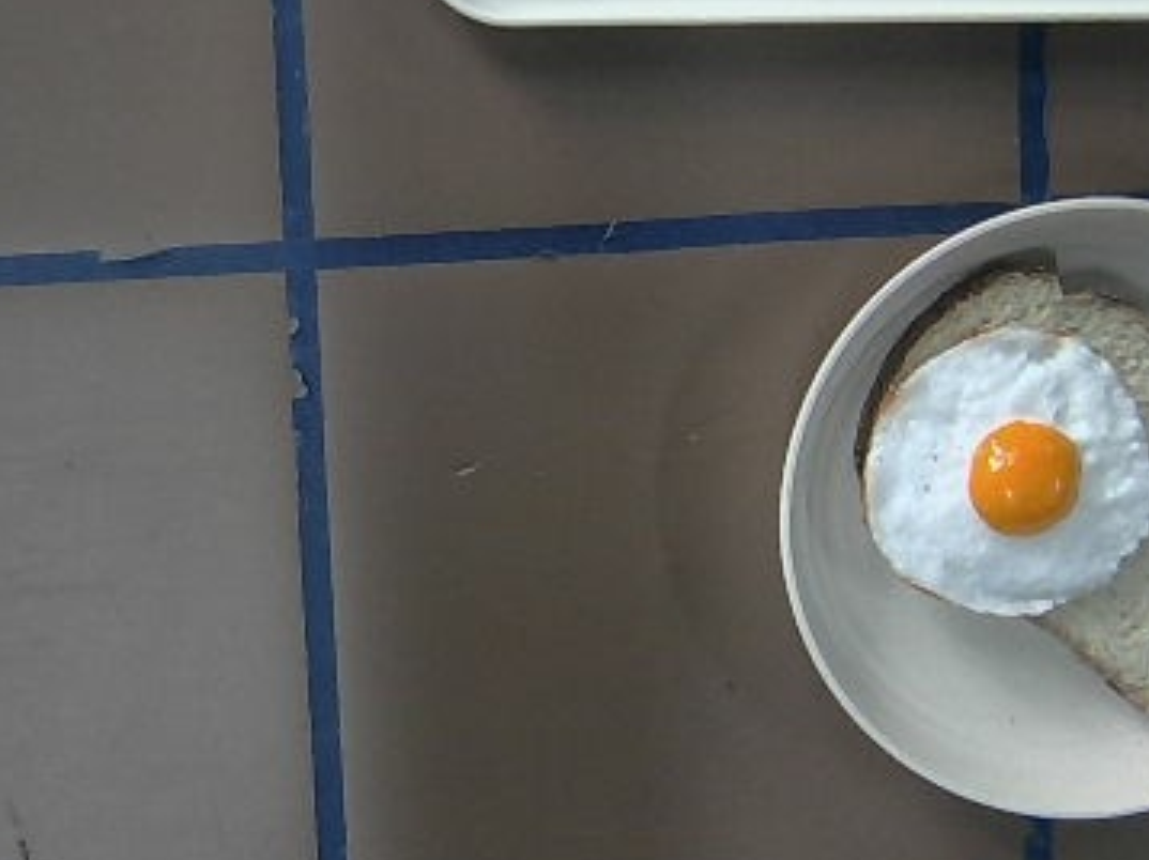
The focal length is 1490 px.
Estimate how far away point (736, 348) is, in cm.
48.8
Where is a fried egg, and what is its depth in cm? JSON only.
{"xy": [1009, 473], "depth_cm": 45.6}
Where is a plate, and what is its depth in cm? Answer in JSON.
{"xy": [983, 704], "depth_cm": 49.4}
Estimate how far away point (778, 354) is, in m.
0.488
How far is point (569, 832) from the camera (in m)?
0.502
